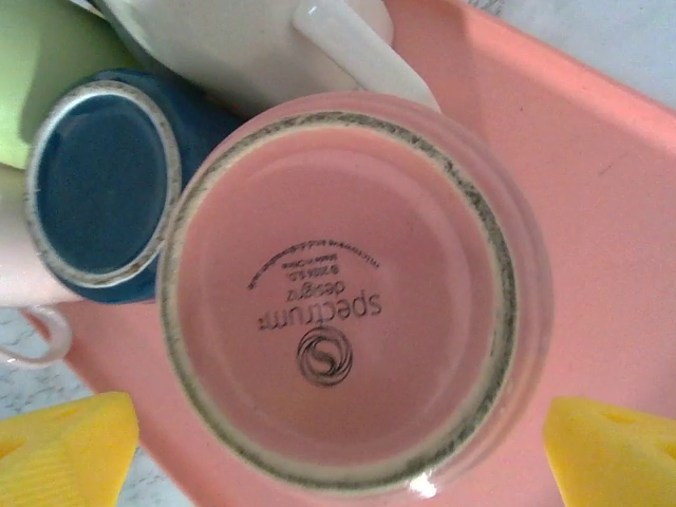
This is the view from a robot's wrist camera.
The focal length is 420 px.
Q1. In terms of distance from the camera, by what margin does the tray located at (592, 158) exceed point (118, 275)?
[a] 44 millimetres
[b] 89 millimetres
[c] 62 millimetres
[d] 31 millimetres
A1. [d] 31 millimetres

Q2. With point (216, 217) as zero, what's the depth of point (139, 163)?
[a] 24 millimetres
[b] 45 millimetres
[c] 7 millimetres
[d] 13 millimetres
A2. [b] 45 millimetres

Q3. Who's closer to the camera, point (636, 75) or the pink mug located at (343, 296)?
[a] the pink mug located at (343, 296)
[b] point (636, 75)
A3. [a] the pink mug located at (343, 296)

